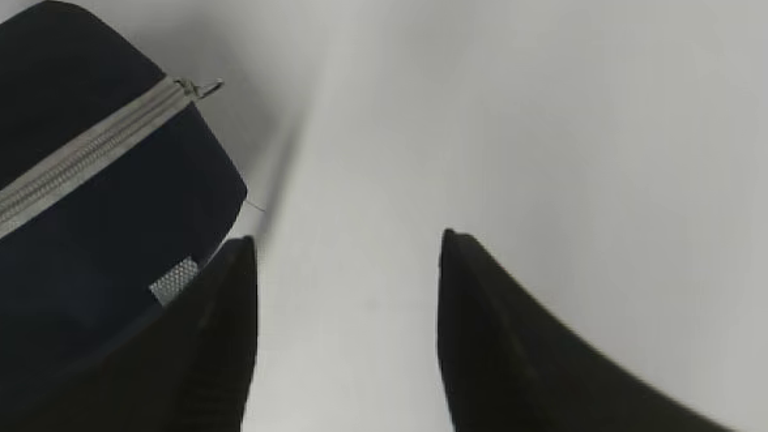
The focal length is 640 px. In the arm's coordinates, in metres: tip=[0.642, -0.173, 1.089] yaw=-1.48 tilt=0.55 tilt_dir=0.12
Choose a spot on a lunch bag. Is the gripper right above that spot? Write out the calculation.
Lunch bag: pixel (51, 302)
Spot straight below the gripper: (348, 240)
Offset right in the picture ≈ -0.119 m
Offset up in the picture ≈ -0.018 m
Picture right, in the arm's axes = (cos(yaw), sin(yaw)) = (cos(-1.48), sin(-1.48)) = (0.091, -0.996)
Picture up, in the arm's axes = (-sin(yaw), cos(yaw)) = (0.996, 0.091)
Move = offset right · picture right + offset up · picture up = -0.119 · (0.091, -0.996) + (-0.018) · (0.996, 0.091) = (-0.029, 0.117) m
Goal = tip + move = (0.642, -0.173) + (-0.029, 0.117) = (0.613, -0.056) m
Length of the move = √((-0.029)² + 0.117²) = 0.121 m
Lined up (within 0.02 m)? 0.121 ≥ 0.02, so no
